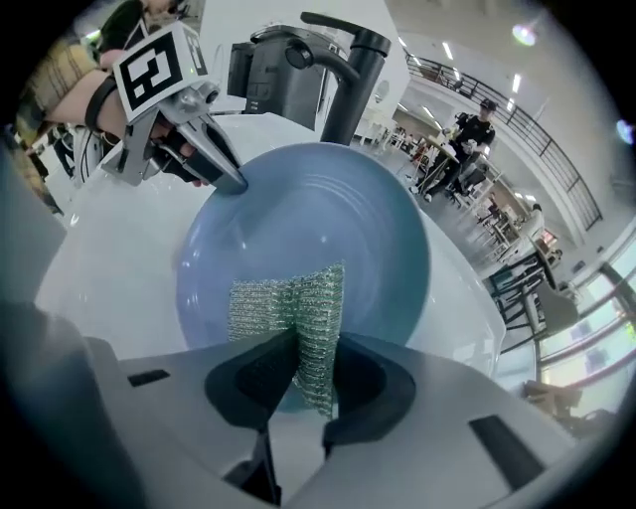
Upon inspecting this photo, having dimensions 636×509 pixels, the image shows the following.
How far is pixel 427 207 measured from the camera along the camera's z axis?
63.44 inches

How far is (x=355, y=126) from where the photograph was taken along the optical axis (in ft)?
0.483

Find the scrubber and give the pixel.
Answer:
(289, 304)

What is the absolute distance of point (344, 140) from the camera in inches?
6.23

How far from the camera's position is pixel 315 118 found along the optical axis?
35.36 inches

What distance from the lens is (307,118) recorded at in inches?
34.30

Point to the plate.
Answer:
(319, 219)

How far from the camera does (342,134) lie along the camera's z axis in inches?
5.96
